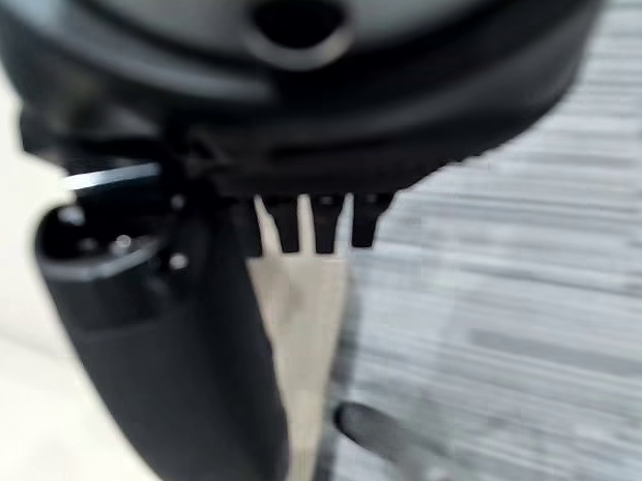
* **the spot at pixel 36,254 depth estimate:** 61 mm
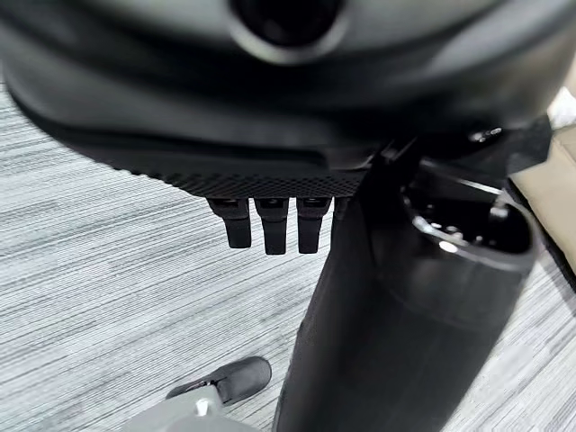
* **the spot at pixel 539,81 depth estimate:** 52 mm
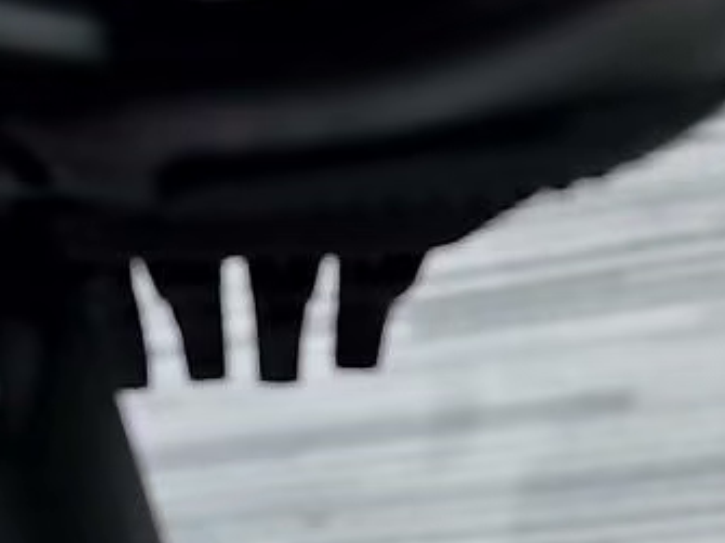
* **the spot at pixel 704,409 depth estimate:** 636 mm
